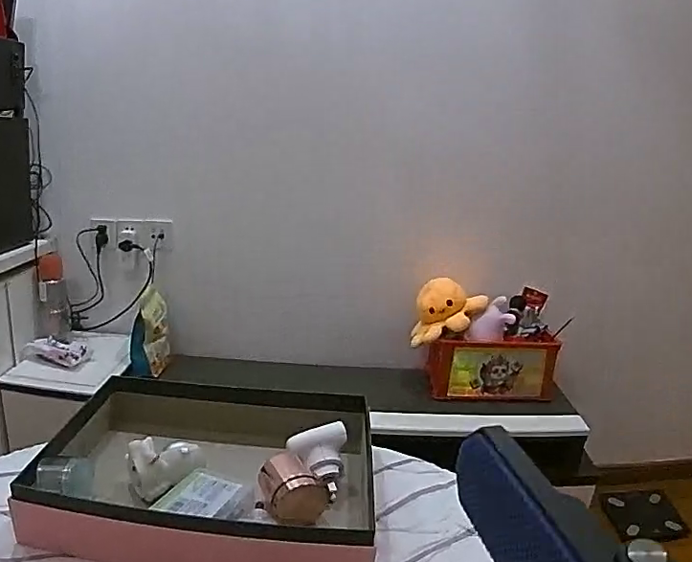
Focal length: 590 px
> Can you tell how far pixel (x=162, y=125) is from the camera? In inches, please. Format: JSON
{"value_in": 58.4}
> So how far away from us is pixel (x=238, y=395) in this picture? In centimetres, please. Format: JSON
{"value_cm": 59.2}
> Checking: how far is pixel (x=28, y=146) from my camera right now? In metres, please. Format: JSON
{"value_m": 1.463}
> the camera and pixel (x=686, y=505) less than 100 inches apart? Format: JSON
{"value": true}
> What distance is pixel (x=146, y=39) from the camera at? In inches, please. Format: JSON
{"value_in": 56.5}
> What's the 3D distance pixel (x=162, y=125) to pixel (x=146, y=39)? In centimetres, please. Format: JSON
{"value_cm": 24.7}
